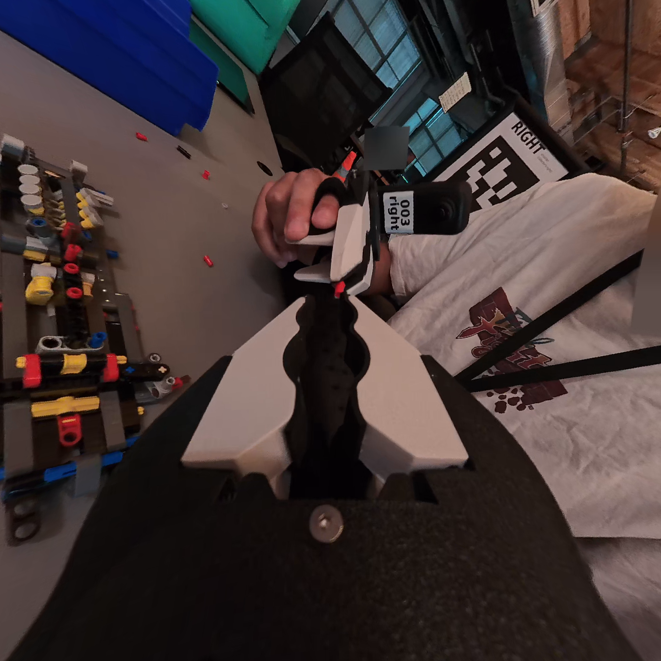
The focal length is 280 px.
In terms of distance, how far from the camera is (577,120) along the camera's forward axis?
150.04 inches

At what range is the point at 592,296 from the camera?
29.5 cm

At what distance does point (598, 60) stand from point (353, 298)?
5.560 metres

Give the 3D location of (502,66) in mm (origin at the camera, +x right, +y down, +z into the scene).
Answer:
(2718, -4184, 4391)

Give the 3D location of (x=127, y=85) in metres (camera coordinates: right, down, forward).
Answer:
(-0.222, -0.269, 0.305)

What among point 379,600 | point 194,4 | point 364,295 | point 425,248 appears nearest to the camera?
point 379,600

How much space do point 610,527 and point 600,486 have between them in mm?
30

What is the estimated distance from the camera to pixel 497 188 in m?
0.653

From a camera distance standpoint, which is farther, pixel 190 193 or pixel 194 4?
pixel 194 4

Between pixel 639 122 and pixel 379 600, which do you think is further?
pixel 639 122

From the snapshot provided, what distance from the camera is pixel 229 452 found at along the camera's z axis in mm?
65

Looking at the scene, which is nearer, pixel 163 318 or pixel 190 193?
pixel 163 318

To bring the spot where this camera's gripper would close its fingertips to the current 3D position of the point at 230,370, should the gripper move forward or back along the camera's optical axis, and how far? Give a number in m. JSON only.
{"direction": "back", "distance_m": 0.063}

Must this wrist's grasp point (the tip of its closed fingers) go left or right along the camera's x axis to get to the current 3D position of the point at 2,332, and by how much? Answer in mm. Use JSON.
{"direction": "left", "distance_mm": 153}

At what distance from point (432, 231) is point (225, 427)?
0.258 m

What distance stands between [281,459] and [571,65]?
18.884ft

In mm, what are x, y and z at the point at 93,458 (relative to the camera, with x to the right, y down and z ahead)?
(-98, 53, 115)

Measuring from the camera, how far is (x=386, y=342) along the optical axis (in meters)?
0.103

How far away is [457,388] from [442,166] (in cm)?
81.9

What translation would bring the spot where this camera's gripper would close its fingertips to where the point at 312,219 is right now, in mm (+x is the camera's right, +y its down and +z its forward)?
(-12, -61, 35)

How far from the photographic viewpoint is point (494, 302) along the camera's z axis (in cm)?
35.7

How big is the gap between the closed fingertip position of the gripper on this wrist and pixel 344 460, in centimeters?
14.2

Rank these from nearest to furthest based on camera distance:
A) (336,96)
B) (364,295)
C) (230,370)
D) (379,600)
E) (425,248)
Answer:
(379,600) < (230,370) < (425,248) < (364,295) < (336,96)

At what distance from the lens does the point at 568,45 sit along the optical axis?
135.96 inches

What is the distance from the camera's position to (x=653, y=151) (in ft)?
10.988

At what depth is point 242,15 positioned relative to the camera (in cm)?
88.5

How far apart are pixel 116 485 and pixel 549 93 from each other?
5.193 m
